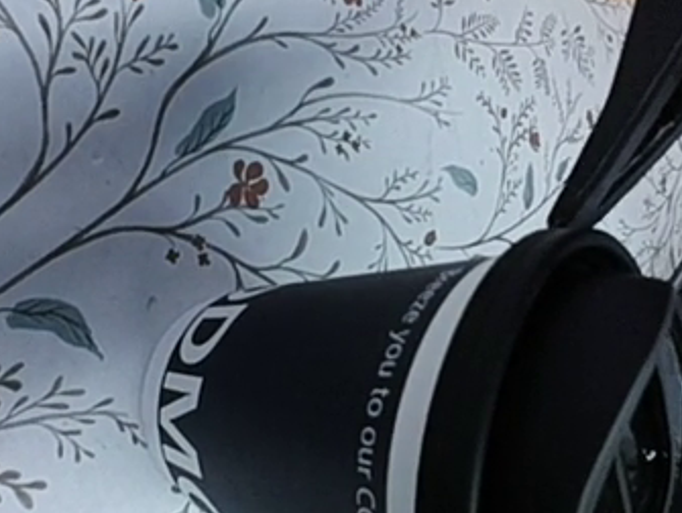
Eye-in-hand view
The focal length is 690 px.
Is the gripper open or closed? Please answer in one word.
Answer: Open
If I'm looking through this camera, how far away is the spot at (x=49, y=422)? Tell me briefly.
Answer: It's roughly 0.16 m from the lens.
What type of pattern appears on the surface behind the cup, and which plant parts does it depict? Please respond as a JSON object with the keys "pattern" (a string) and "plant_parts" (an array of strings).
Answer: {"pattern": "floral", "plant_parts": ["branches", "leaves", "flowers"]}
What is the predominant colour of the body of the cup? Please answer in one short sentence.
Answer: The body of the cup is predominantly black.
